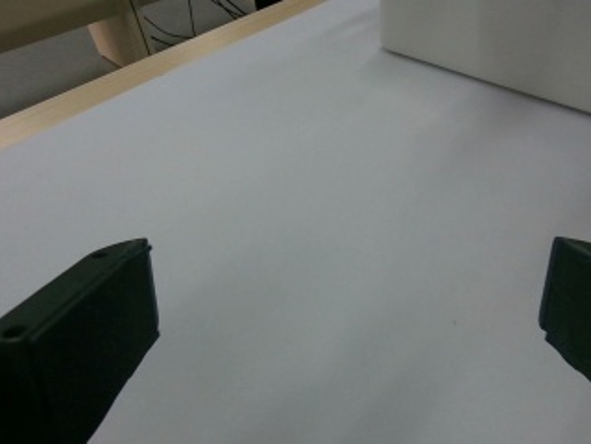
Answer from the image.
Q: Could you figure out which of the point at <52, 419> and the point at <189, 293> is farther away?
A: the point at <189, 293>
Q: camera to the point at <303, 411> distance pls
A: 18.0 cm
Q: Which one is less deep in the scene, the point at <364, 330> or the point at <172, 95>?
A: the point at <364, 330>
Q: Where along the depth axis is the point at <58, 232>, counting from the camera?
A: 27.0 cm
